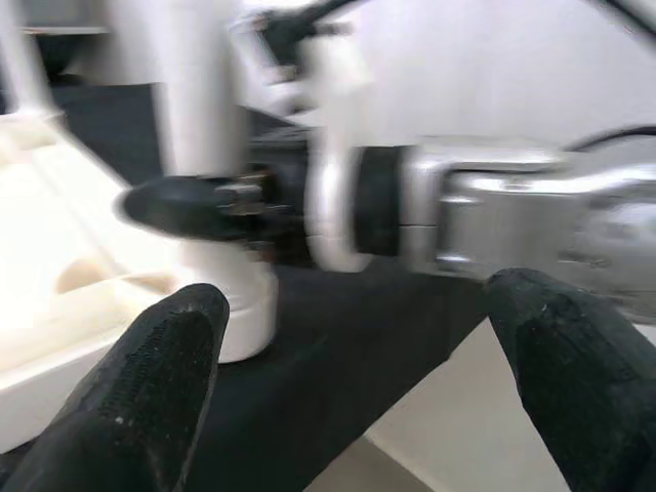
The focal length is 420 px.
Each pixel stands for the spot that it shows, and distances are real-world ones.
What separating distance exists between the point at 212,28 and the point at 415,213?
105 mm

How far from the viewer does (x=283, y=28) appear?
14.7cm

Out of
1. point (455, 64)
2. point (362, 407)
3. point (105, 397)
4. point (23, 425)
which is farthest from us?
point (455, 64)

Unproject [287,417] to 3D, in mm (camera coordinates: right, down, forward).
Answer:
(-25, 104, 252)

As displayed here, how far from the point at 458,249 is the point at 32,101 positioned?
24.31 inches

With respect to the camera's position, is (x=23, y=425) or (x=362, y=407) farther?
(x=362, y=407)

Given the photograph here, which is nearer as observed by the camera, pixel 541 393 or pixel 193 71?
pixel 541 393

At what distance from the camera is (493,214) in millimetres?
149

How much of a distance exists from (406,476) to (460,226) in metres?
0.828

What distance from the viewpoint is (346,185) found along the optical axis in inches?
6.41

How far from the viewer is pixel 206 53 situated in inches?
6.51

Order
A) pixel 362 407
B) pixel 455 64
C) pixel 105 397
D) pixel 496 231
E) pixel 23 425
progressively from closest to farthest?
pixel 105 397 → pixel 496 231 → pixel 23 425 → pixel 362 407 → pixel 455 64

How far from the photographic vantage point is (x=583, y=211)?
0.137m

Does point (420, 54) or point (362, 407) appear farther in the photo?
point (420, 54)

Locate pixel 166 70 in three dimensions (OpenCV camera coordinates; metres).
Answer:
(-0.068, -0.074, 0.174)

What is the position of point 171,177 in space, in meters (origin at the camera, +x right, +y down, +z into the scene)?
(-0.071, -0.031, 0.189)

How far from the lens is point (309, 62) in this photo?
15.0 cm

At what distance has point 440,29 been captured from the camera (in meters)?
0.467

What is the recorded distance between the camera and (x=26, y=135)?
494mm

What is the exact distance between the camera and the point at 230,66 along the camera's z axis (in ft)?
0.562

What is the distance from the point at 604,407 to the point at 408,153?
0.115 metres

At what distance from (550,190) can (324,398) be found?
0.642ft
